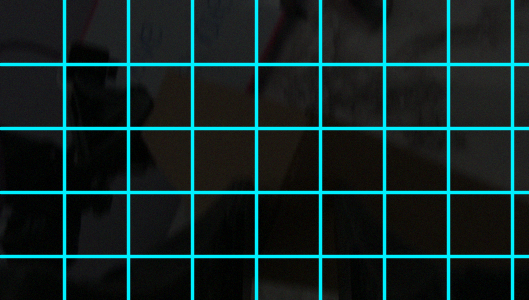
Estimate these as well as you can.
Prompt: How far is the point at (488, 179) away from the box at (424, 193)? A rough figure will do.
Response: Approximately 144 millimetres.

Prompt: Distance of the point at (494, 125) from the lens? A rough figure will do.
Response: The camera is 280 millimetres from the point at (494, 125).

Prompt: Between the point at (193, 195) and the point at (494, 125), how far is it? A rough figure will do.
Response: The distance is about 211 millimetres.

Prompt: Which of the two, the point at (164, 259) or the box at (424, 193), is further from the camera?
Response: The box at (424, 193), by depth.

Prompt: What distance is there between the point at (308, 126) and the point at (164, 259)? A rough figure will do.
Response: 69 millimetres or so.

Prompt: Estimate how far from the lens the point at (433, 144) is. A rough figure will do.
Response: Close to 323 millimetres.

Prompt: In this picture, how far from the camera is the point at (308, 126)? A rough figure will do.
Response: Its depth is about 137 millimetres.

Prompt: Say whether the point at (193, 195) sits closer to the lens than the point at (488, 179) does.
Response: Yes.

